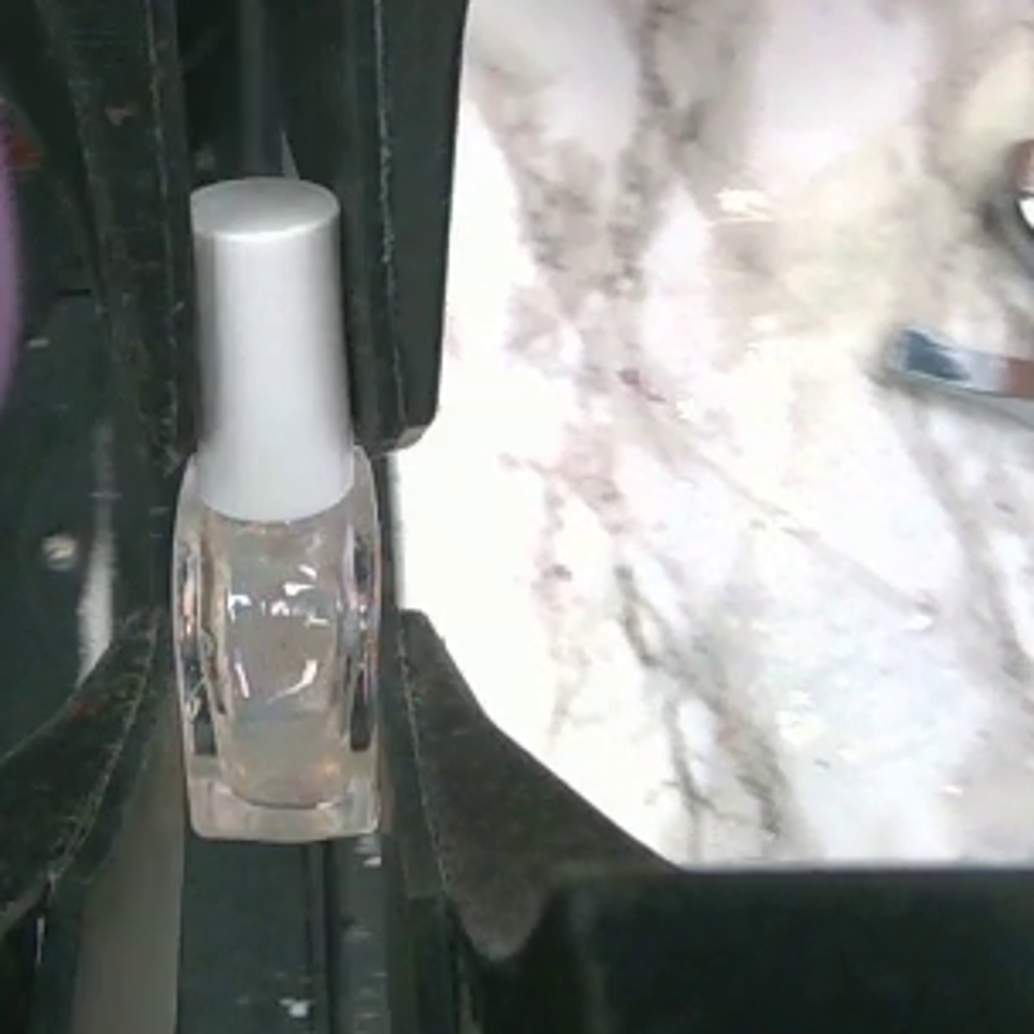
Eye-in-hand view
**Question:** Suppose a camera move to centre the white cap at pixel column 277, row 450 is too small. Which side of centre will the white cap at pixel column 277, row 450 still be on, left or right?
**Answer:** Left.

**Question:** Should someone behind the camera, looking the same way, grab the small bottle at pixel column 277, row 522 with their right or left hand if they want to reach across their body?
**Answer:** Right.

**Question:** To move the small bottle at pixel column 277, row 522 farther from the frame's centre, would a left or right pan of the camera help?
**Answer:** Right.

